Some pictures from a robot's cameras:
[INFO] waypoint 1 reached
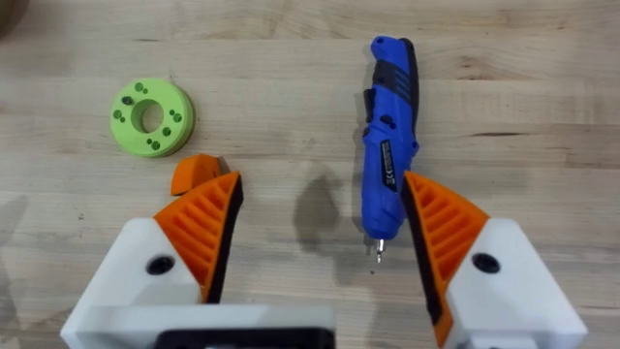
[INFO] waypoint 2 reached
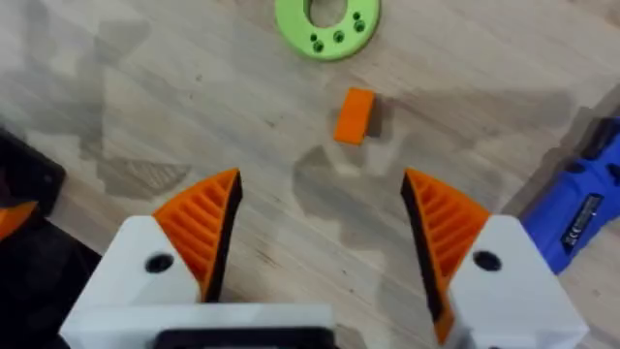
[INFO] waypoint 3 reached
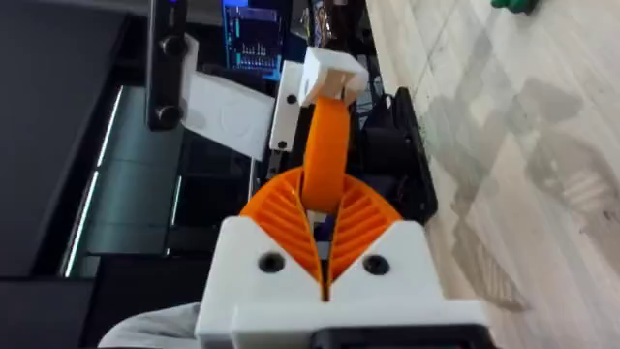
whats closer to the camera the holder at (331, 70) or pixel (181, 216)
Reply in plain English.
Measured from the camera, the closer of the holder at (331, 70) and pixel (181, 216) is the holder at (331, 70).

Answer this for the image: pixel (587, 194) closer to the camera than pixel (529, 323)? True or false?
True.

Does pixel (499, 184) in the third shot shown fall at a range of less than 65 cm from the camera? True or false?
True.

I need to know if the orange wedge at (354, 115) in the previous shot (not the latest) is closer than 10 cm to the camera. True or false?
False.

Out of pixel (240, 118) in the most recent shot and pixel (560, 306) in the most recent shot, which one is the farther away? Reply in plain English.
Of pixel (240, 118) in the most recent shot and pixel (560, 306) in the most recent shot, the more distant from the viewpoint is pixel (240, 118) in the most recent shot.

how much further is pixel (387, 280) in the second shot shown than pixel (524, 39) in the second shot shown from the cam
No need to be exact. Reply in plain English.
The additional distance from the camera to pixel (387, 280) in the second shot shown, beyond pixel (524, 39) in the second shot shown, is 6 cm.

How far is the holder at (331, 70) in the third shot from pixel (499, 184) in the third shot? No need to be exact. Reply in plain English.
Pixel (499, 184) in the third shot lies at a distance from the holder at (331, 70) in the third shot of about 18 cm.

